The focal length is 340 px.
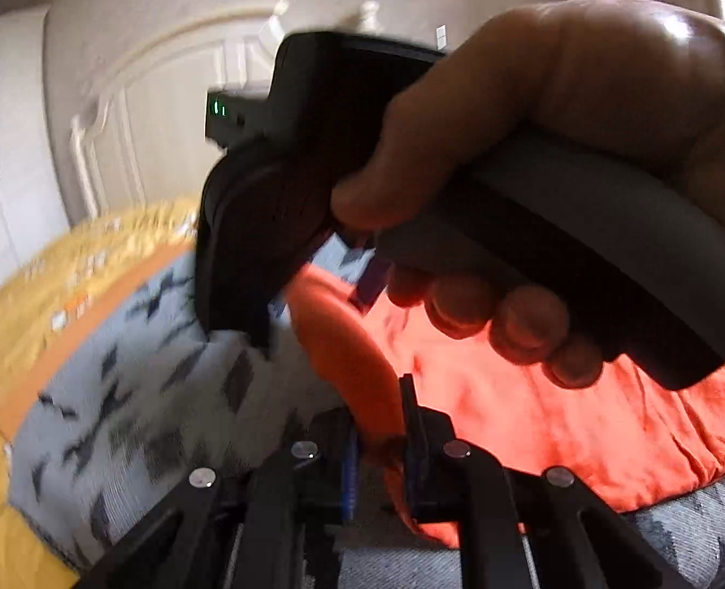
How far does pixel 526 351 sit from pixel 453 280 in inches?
0.97

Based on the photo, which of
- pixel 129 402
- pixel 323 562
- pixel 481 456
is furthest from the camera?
pixel 129 402

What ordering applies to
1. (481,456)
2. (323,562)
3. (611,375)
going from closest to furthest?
1. (481,456)
2. (323,562)
3. (611,375)

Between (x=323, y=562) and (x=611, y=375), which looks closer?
(x=323, y=562)

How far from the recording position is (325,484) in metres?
0.07

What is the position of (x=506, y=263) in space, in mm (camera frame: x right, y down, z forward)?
(31, -7, 67)

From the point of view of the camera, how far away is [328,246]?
502 millimetres

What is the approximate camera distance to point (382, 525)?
16.1 cm

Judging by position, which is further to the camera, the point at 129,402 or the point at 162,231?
the point at 162,231

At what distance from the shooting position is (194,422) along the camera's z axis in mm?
234

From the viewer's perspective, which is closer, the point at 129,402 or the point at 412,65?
the point at 412,65

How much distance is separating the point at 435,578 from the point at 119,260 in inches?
38.08

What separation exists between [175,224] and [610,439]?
1106mm

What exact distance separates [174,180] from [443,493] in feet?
4.60

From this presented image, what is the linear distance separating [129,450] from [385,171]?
28.1 cm

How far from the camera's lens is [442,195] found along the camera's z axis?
7.3 cm

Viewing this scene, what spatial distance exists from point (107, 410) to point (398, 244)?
1.118 ft

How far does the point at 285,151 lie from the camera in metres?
0.07

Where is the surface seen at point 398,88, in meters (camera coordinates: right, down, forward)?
(0.008, -0.051, 0.072)

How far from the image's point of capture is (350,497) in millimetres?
68

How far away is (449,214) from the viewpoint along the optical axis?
0.241 ft

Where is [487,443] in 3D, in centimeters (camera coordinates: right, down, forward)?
(8.0, 9.6, 19.1)

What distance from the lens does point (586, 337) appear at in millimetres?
58
